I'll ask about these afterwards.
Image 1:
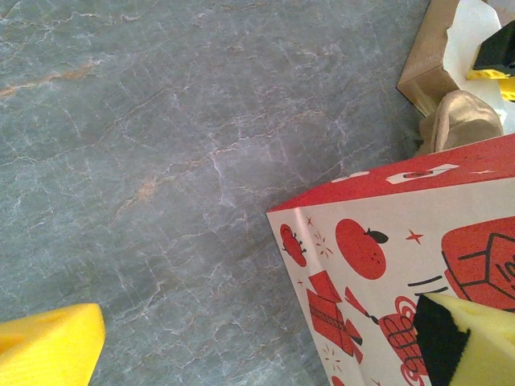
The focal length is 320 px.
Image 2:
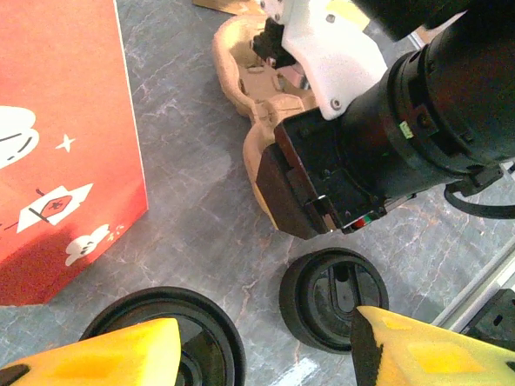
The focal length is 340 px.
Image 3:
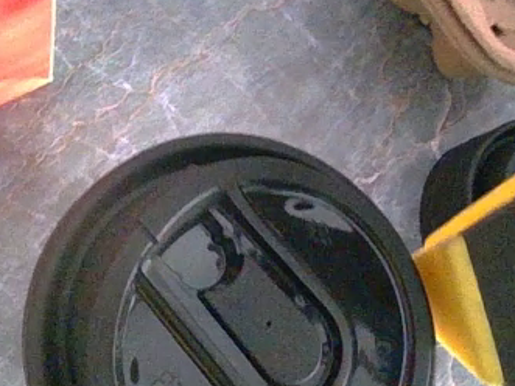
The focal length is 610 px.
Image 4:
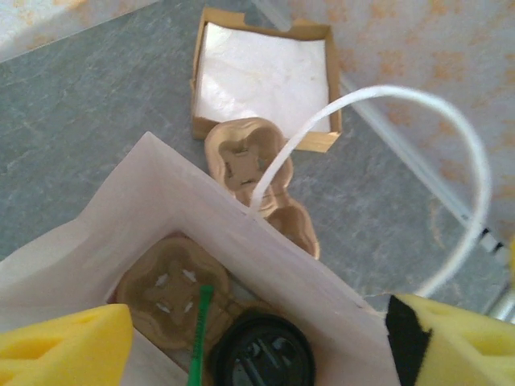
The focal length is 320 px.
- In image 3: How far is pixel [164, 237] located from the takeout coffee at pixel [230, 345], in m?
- 0.025 meters
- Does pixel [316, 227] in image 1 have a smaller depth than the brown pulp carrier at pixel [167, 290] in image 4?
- yes
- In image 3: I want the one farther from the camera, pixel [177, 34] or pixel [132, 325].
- pixel [177, 34]
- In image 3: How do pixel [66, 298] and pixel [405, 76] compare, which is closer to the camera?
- pixel [66, 298]
